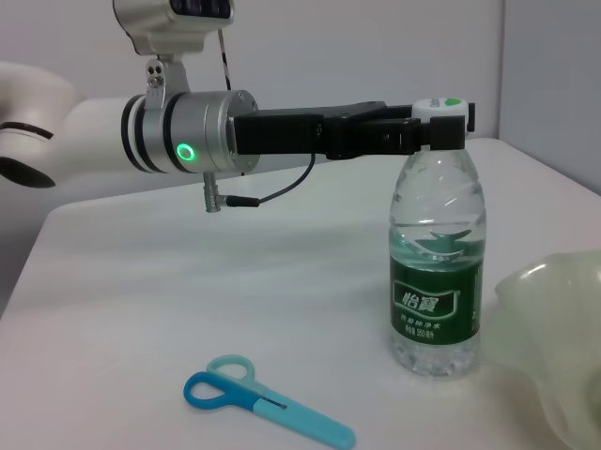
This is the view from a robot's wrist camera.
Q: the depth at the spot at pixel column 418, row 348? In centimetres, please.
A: about 36.8 centimeters
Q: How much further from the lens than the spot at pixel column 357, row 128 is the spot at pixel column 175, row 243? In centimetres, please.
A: about 24.7 centimeters
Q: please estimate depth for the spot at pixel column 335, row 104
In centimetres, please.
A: about 75.1 centimeters
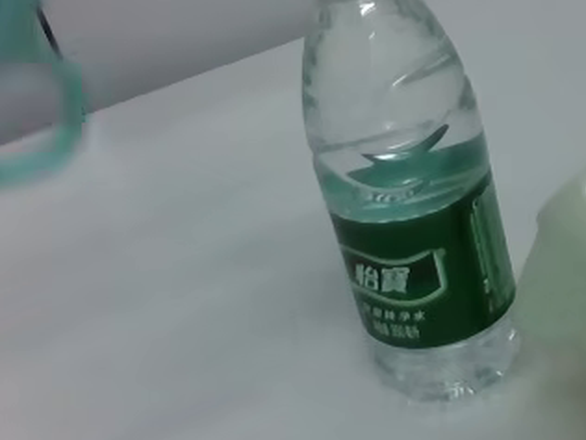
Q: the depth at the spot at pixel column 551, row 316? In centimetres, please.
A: about 35.2 centimeters
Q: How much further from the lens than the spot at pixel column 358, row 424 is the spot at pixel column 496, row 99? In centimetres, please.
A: about 21.1 centimeters
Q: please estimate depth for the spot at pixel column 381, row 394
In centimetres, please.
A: about 42.3 centimeters
